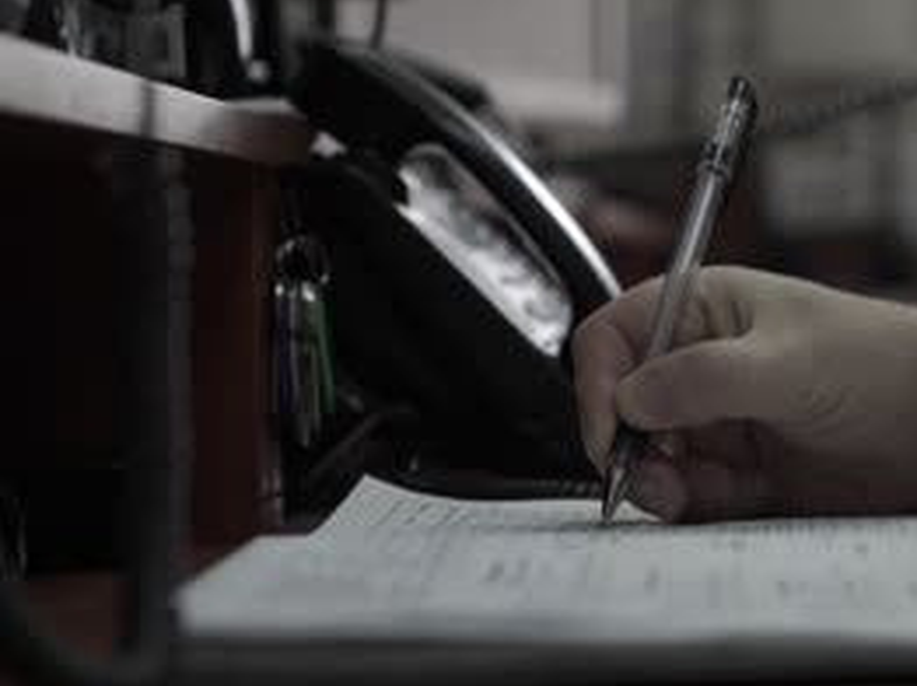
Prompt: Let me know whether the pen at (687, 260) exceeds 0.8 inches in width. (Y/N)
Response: N

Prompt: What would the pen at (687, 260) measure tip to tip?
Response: Around 6.2 inches long.

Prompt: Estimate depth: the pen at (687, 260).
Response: It's 44.0 inches away.

